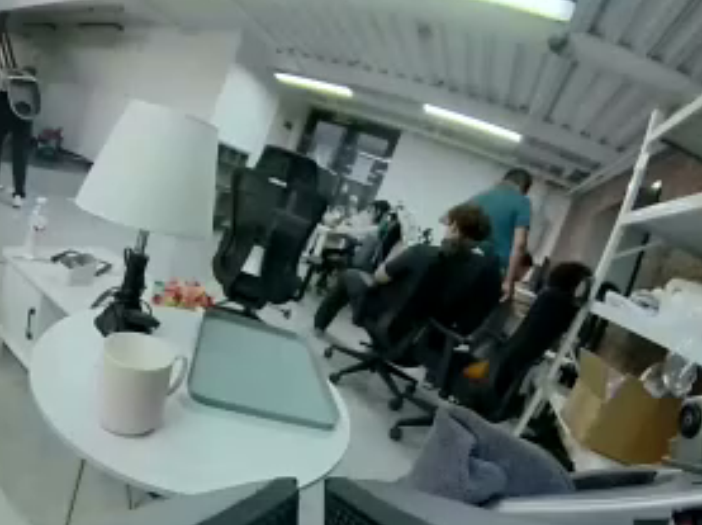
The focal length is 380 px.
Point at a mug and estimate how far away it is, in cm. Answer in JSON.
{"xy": [135, 386], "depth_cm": 37.9}
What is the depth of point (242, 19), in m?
4.044
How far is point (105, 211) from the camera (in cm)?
46.3
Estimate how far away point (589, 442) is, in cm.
94.4
